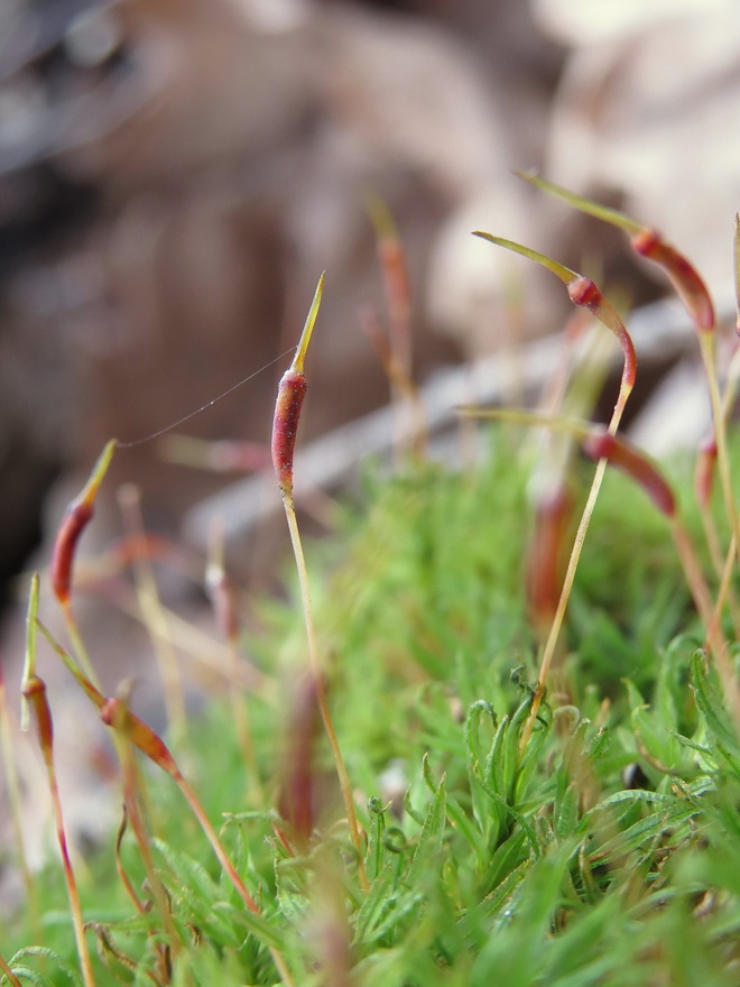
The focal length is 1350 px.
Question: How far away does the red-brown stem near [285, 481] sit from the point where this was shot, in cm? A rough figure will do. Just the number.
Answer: 3

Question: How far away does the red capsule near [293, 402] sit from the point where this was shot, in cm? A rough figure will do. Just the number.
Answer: 3

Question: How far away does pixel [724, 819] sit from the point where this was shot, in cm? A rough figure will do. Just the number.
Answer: 3

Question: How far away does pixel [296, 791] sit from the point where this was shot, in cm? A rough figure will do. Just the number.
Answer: 4

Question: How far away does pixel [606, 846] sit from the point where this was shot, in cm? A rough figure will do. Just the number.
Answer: 3

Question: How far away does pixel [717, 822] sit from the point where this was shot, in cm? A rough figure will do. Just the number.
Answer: 3

